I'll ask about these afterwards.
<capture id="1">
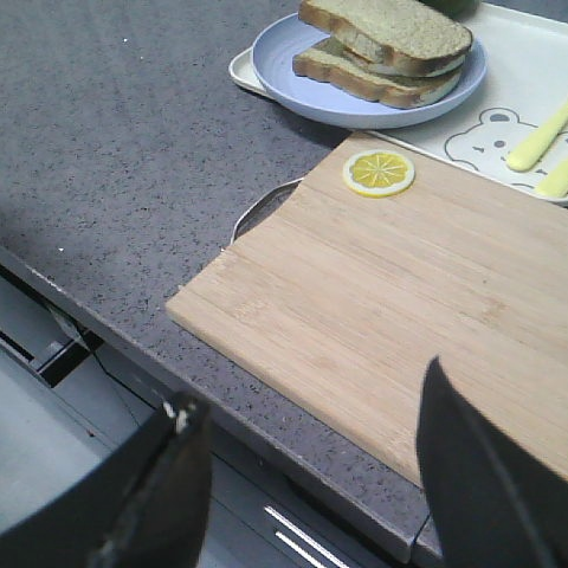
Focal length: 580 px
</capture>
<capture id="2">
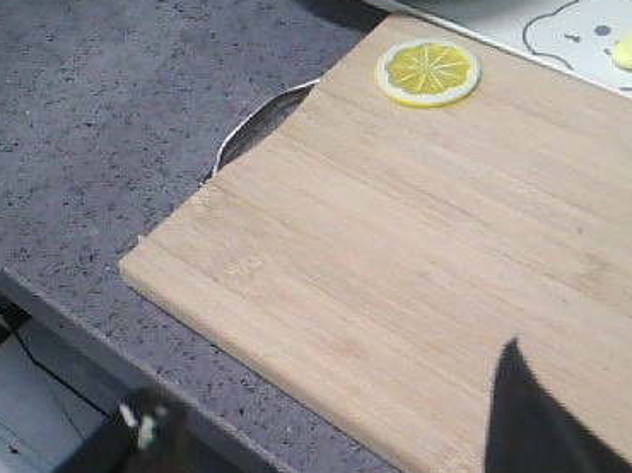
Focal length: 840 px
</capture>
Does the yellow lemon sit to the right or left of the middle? right
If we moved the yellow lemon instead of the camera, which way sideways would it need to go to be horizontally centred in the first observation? left
